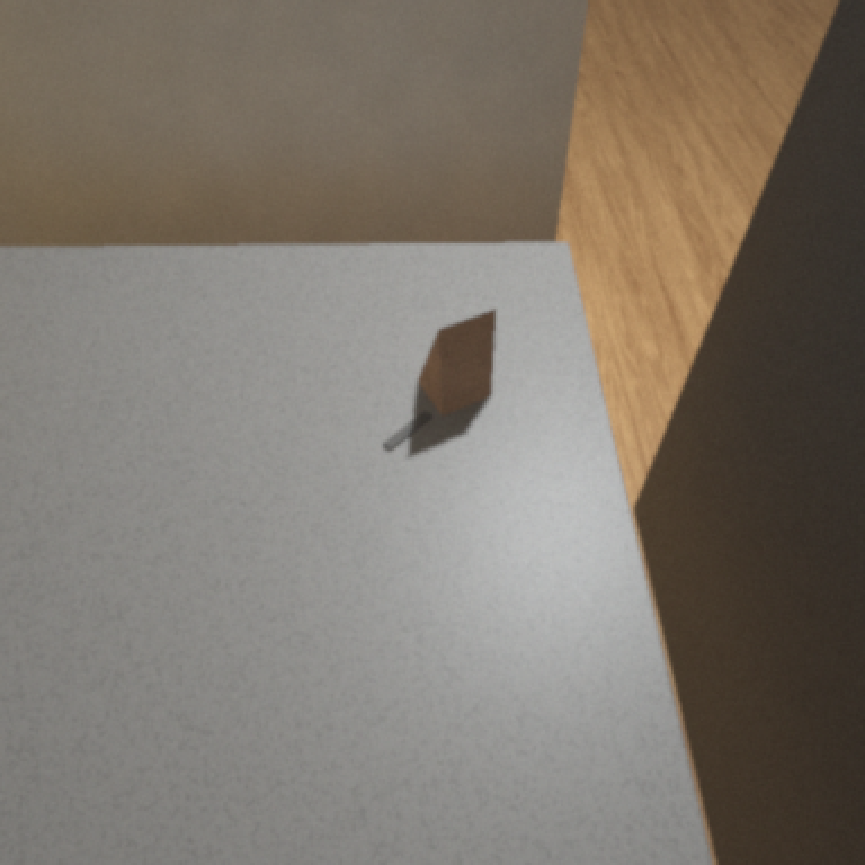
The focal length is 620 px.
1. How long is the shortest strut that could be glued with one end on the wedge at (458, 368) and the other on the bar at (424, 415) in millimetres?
11 mm
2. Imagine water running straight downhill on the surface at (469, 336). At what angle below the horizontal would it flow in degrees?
90 degrees
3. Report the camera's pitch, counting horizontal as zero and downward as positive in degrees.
51 degrees
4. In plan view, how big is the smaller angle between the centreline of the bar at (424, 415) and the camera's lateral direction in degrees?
46 degrees
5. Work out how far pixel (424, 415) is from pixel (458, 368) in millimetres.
76 mm
